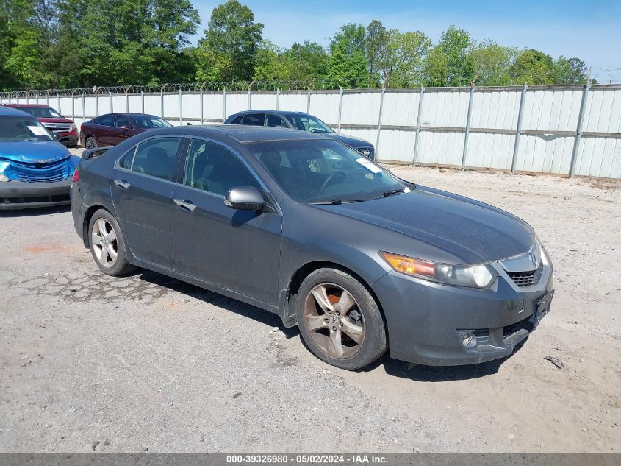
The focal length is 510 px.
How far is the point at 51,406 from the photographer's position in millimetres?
3152

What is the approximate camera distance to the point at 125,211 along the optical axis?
5016 millimetres

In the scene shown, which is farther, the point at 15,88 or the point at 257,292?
the point at 15,88

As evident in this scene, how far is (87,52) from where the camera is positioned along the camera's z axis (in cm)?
4966

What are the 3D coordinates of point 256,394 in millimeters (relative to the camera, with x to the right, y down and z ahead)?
(-350, 1055, 3320)

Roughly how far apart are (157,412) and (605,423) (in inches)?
107

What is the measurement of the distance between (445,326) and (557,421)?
86 cm

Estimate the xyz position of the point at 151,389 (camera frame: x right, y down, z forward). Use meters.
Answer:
(-1.05, 1.03, 3.36)

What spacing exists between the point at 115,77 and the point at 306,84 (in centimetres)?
3855

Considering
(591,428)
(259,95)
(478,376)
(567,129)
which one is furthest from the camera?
(259,95)

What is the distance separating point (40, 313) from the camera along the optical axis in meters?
4.54

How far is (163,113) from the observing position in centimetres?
2539

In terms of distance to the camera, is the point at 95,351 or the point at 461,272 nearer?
the point at 461,272

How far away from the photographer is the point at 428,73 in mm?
72750

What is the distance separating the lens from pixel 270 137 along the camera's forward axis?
456 centimetres

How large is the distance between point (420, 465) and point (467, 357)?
2.69 ft

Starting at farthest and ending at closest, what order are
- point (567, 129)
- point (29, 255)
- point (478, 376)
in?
point (567, 129), point (29, 255), point (478, 376)

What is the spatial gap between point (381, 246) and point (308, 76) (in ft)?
257

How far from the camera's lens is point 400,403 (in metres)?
3.26

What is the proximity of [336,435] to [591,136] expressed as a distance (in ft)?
47.9

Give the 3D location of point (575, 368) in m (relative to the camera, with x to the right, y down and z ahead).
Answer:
(1.94, 0.99, 3.72)

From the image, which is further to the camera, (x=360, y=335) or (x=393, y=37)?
(x=393, y=37)

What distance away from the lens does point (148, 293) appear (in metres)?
5.09
